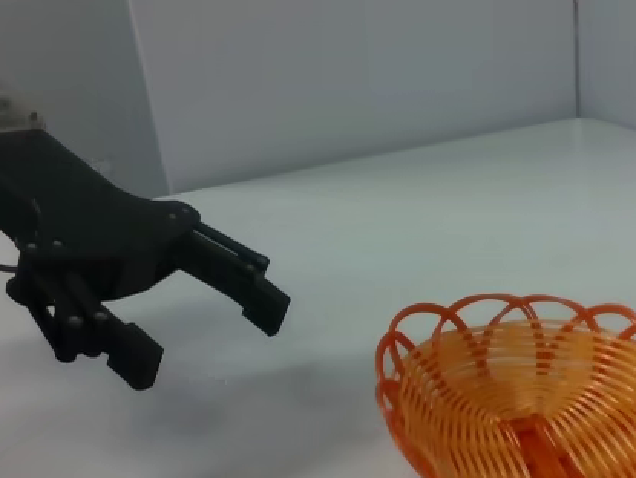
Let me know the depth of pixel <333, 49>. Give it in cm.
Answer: Its depth is about 83 cm.
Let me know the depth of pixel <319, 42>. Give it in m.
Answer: Roughly 0.82 m.
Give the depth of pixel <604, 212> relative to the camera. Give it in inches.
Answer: Close to 24 in.
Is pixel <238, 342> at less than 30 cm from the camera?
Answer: no
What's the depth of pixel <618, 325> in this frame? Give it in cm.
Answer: 46 cm or so.
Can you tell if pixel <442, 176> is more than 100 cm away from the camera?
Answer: no
